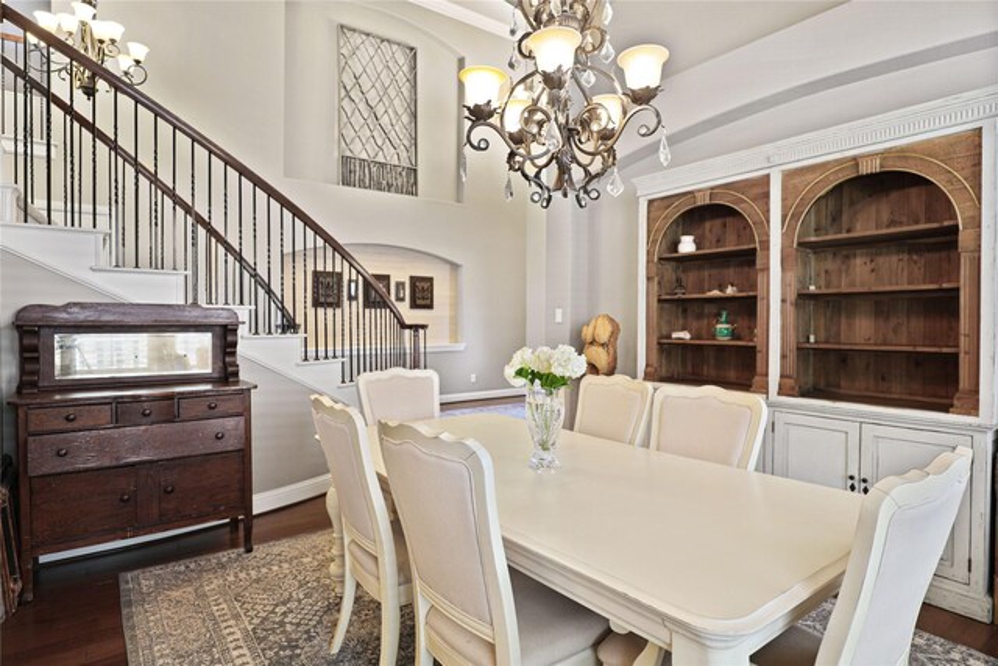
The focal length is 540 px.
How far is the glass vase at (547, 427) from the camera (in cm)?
205.1
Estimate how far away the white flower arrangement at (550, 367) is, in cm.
202.0
